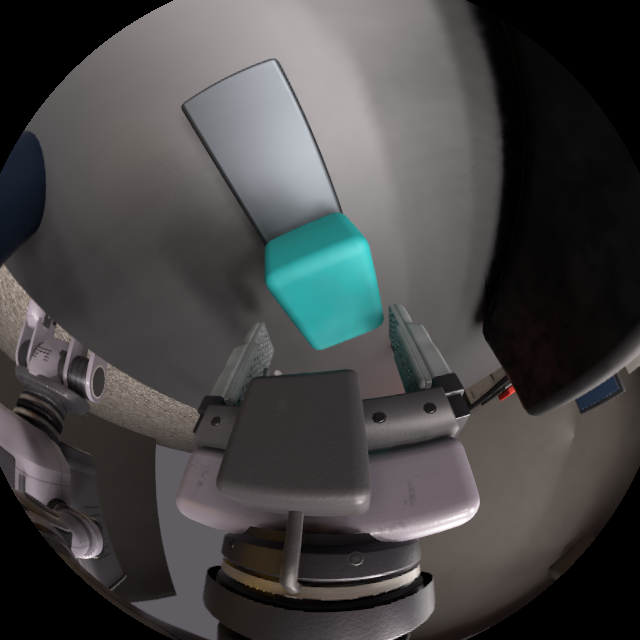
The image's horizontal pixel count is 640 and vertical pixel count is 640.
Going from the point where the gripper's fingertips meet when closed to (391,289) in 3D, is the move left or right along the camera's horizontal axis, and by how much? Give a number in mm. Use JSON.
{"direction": "right", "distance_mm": 70}

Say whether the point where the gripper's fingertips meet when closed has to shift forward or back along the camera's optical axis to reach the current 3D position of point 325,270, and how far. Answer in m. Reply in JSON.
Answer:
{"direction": "back", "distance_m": 0.054}

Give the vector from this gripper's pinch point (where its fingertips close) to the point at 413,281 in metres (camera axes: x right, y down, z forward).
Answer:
(0.095, -0.049, 0.054)

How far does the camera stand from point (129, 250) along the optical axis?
115mm

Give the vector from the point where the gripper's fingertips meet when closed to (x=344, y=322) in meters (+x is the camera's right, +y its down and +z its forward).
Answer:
(0.010, -0.005, -0.020)

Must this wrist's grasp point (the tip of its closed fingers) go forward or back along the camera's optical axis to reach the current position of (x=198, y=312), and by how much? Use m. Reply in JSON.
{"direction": "forward", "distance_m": 0.024}

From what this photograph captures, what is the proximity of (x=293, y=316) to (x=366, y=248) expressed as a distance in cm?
5.7

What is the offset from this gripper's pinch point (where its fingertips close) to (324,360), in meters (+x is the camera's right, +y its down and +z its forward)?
(0.001, 0.050, 0.135)

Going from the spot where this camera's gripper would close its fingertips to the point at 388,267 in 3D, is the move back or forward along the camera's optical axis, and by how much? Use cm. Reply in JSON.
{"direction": "forward", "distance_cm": 3.3}

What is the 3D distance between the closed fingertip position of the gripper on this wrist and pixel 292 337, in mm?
91

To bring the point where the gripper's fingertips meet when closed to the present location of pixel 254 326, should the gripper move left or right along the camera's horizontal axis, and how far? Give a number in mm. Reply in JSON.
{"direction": "left", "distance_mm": 54}

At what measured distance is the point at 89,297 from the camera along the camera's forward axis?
125 millimetres

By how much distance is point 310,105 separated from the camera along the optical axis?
80mm

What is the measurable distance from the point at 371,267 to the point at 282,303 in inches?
2.08

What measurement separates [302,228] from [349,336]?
0.266ft

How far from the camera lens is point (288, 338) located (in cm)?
24.0

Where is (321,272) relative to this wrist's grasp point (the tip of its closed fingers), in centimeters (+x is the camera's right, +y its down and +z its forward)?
(-0.5, -3.1, -5.3)

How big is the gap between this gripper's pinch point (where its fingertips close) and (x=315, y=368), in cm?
16.1

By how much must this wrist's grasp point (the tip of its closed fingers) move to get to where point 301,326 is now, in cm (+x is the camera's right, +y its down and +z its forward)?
(-1.7, -0.3, -2.5)

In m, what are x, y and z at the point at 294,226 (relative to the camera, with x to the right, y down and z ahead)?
(-0.017, -0.063, 0.132)
